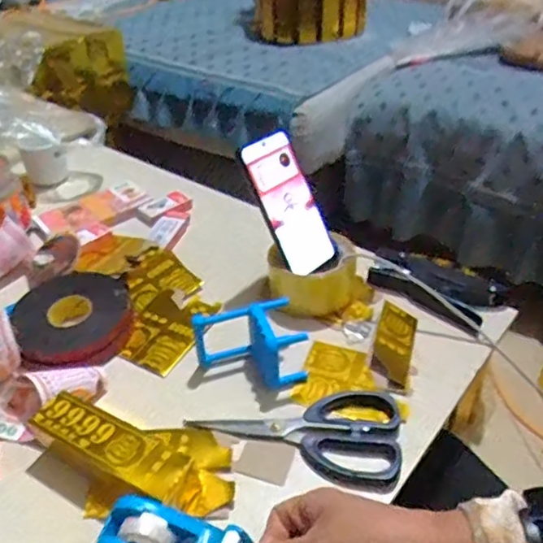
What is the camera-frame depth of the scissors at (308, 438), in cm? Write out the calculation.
Edge pixels: (184, 423), (400, 423)
Real span across the line of sight ≈ 19.4 cm
Apparent span = 400 − 184 = 216 px
Focal length ≈ 580 px
Depth = focal length × real span / apparent span = 580 × 19.4 / 216 = 52.1 cm
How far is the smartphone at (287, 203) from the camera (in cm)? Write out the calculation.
Edge pixels: (260, 139), (315, 271)
Real span across the line of sight ≈ 15.7 cm
Apparent span = √((315 − 260)² + (271 − 139)²) = 143 px
Depth = focal length × real span / apparent span = 580 × 15.7 / 143 = 63.7 cm
